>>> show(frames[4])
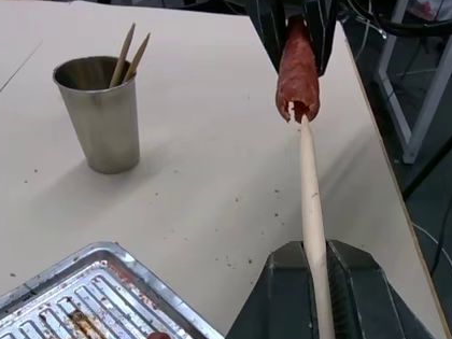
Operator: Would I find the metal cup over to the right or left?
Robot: left
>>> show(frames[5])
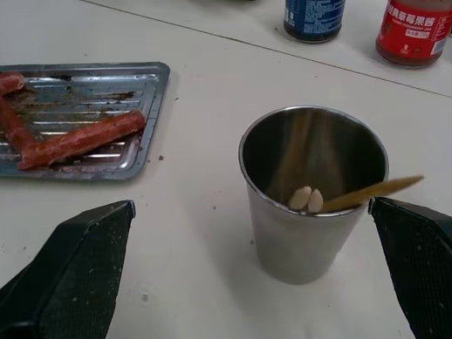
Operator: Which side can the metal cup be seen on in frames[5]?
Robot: right
